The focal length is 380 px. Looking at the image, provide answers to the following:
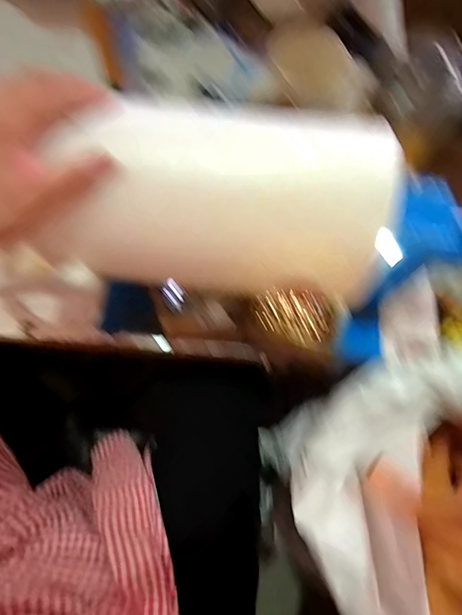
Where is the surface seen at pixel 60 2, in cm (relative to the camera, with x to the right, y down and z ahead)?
(-35.9, -64.2, 77.8)

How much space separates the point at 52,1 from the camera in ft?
2.558

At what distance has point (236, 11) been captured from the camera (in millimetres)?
688

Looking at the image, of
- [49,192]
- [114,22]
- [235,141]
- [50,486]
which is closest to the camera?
[49,192]

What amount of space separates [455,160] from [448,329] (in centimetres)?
76.6

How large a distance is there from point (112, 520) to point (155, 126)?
452 mm

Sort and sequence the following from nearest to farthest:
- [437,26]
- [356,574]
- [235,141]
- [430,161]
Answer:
[235,141] < [356,574] < [437,26] < [430,161]

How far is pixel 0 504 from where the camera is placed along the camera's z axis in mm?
452

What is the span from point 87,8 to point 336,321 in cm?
49.3

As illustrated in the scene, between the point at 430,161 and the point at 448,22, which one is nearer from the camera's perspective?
the point at 448,22

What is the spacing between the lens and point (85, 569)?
417 mm

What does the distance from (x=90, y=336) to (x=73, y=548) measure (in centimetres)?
24.5

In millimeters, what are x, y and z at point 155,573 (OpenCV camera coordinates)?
(-81, 282, 403)

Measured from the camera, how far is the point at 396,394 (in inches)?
16.61

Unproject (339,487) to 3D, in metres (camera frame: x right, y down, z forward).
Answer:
(0.126, 0.208, 0.438)

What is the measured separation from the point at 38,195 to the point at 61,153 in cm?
3.4

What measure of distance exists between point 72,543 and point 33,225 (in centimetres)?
37.9

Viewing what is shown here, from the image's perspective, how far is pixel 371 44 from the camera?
0.620 m

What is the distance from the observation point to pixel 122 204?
0.921 ft

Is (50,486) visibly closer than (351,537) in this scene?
No

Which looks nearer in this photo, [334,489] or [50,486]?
[334,489]

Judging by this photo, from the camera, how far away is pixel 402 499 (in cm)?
41.3

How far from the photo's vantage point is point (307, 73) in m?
0.524
